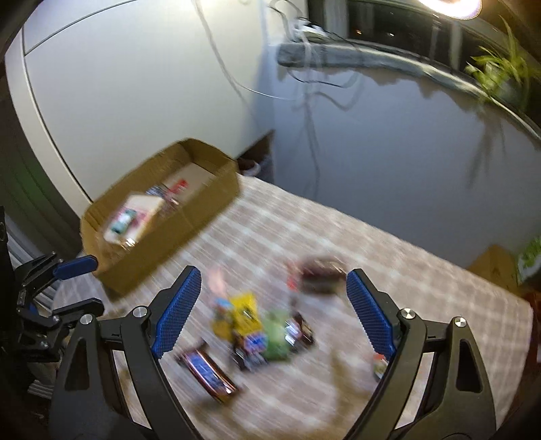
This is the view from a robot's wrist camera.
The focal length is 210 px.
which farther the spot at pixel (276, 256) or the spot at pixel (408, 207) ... spot at pixel (408, 207)
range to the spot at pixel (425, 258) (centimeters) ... 22.2
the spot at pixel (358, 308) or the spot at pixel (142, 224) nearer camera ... spot at pixel (358, 308)
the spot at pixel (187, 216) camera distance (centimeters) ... 25.7
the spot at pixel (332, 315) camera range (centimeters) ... 19.9
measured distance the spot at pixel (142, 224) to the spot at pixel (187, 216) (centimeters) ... 7.6
